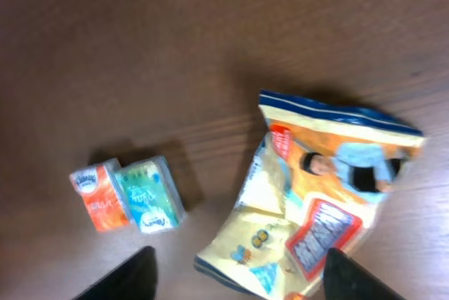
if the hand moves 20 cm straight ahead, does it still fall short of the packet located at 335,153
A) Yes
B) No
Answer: B
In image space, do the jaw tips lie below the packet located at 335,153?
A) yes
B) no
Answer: A
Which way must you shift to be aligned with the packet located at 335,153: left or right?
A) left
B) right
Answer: B
